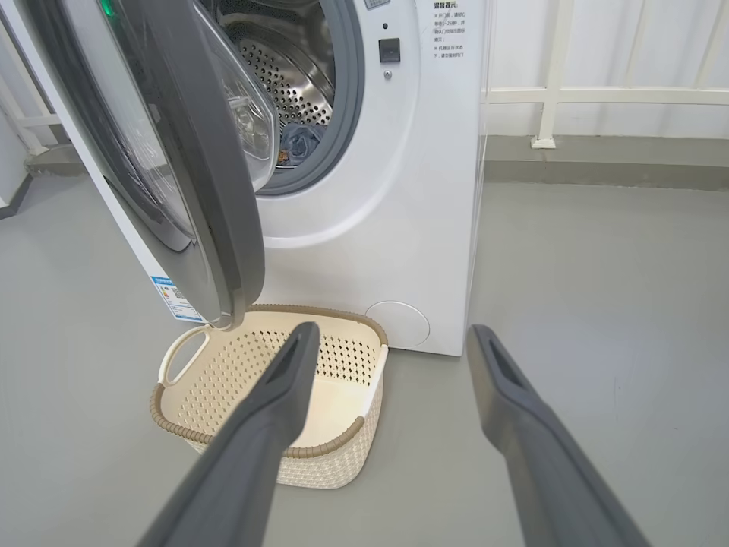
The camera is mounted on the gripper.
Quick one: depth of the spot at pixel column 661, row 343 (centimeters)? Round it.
Around 55 cm.
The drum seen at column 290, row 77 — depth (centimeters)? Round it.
Maybe 68 cm.
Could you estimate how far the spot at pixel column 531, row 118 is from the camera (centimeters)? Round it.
Looks like 103 cm.
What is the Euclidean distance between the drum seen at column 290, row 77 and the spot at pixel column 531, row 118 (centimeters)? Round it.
The distance is about 70 cm.
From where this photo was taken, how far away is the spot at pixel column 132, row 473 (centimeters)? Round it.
That's 51 cm.
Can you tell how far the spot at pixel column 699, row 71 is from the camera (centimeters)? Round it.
85 cm from the camera.
